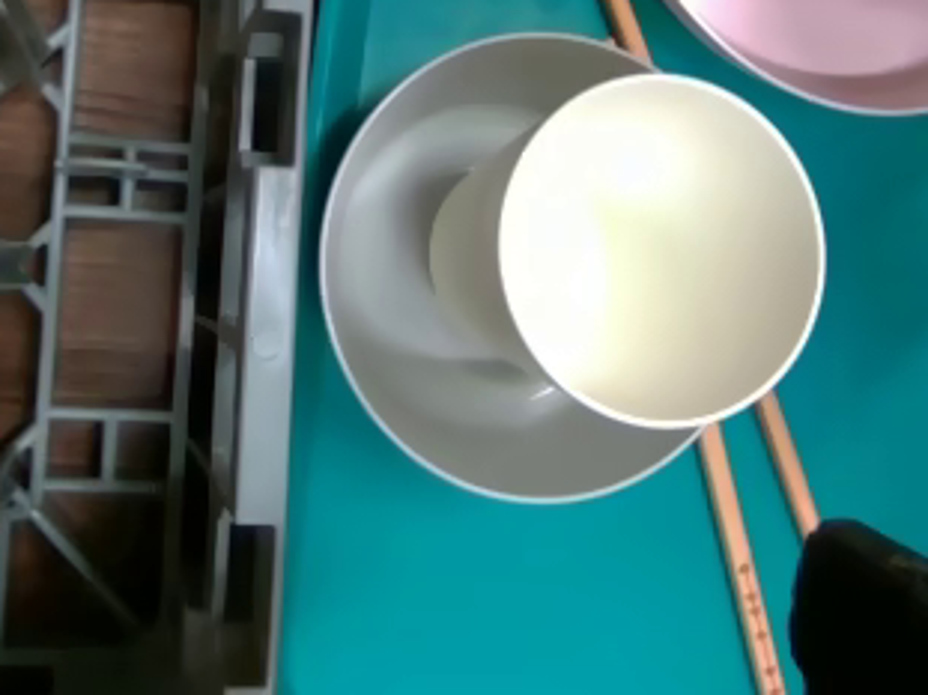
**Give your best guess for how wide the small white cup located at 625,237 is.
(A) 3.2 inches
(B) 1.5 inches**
A

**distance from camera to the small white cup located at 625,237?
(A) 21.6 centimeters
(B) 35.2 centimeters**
A

